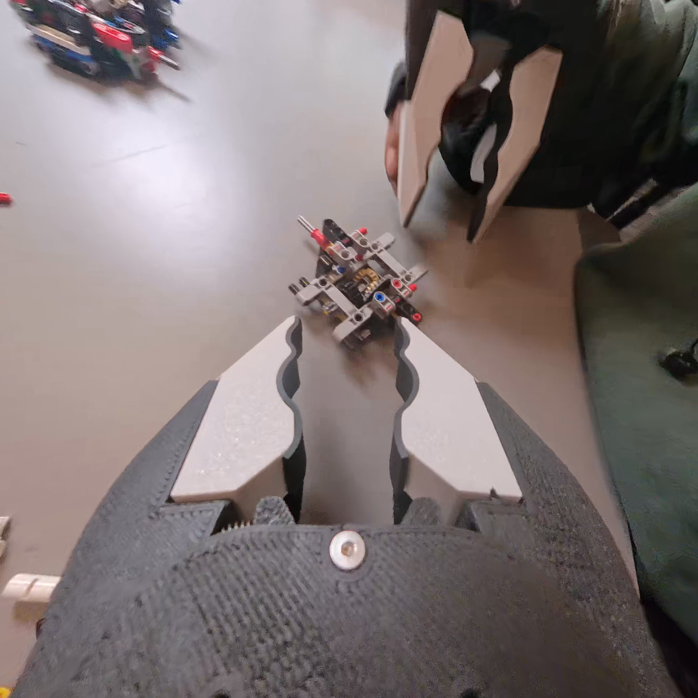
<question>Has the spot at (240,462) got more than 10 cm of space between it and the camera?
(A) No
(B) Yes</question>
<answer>A</answer>
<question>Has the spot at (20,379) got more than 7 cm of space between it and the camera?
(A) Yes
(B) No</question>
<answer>A</answer>
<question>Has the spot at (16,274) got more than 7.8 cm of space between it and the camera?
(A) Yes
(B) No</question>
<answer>A</answer>
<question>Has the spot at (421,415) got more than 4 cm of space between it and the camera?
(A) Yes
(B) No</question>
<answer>A</answer>
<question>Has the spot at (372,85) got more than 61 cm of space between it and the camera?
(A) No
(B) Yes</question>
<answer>A</answer>
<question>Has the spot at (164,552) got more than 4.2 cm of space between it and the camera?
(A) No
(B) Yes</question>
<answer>B</answer>
